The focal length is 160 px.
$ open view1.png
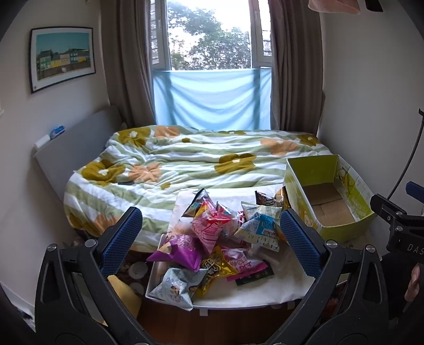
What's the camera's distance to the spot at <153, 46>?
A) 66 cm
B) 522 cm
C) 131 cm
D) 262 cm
C) 131 cm
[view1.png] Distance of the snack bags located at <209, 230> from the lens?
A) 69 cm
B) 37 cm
B) 37 cm
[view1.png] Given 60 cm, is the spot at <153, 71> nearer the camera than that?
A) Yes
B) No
B) No
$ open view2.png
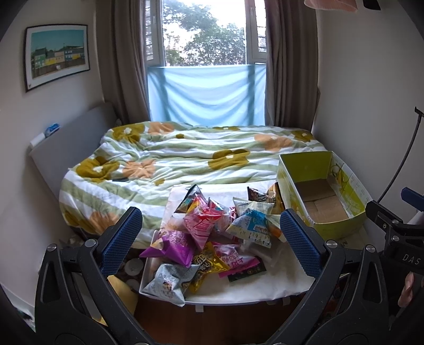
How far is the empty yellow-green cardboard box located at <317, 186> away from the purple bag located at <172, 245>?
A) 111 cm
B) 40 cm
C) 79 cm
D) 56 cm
D) 56 cm
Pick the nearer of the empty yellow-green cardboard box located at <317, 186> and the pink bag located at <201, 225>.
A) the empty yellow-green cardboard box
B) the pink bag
B) the pink bag
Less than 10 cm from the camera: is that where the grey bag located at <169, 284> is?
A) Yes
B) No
B) No
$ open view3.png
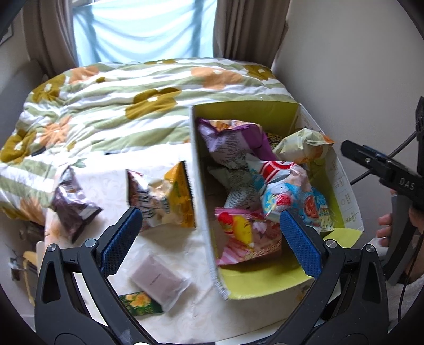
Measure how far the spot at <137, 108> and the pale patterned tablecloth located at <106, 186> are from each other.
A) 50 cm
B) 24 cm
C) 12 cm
A) 50 cm
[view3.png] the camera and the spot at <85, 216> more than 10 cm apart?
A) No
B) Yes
B) Yes
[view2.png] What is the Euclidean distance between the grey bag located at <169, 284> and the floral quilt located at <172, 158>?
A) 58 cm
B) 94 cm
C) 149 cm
B) 94 cm
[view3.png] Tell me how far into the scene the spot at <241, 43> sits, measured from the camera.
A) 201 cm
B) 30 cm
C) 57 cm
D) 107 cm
D) 107 cm
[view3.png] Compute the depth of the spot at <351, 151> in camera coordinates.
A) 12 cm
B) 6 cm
A) 12 cm
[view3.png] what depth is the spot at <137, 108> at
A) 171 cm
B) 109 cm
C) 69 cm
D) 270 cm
C) 69 cm
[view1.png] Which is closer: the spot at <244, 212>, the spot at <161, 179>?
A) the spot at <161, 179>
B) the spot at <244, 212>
B) the spot at <244, 212>
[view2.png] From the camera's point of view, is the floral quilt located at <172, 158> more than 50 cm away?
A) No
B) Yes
B) Yes
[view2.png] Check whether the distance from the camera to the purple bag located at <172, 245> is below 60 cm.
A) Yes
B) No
A) Yes
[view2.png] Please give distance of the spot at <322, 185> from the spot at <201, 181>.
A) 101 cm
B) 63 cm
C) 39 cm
B) 63 cm
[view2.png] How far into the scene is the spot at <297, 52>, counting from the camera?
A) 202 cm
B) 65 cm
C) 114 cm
C) 114 cm
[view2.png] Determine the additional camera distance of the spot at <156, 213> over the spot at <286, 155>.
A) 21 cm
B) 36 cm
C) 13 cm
A) 21 cm
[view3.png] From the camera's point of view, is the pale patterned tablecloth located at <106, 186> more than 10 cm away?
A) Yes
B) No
A) Yes
